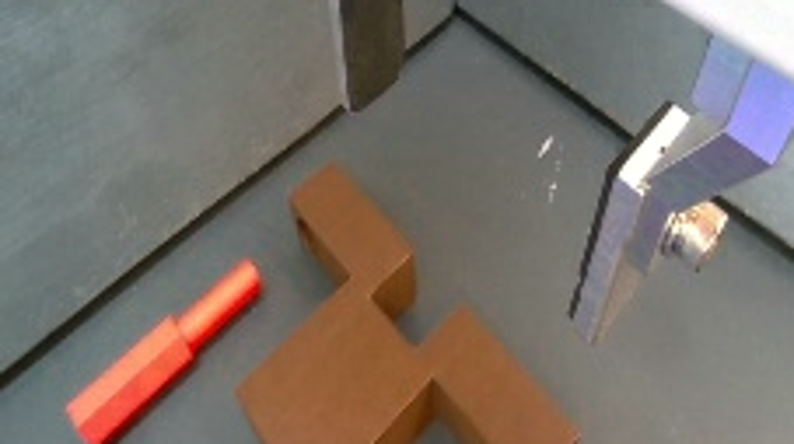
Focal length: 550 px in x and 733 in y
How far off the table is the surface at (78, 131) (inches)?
2.1

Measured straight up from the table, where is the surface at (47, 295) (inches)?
0.7

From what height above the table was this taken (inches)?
9.7

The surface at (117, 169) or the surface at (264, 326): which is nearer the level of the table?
surface at (264, 326)

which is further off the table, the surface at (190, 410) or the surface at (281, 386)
surface at (281, 386)

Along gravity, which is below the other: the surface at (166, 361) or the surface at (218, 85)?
surface at (166, 361)

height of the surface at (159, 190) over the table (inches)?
0.9

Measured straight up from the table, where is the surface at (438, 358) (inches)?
1.2

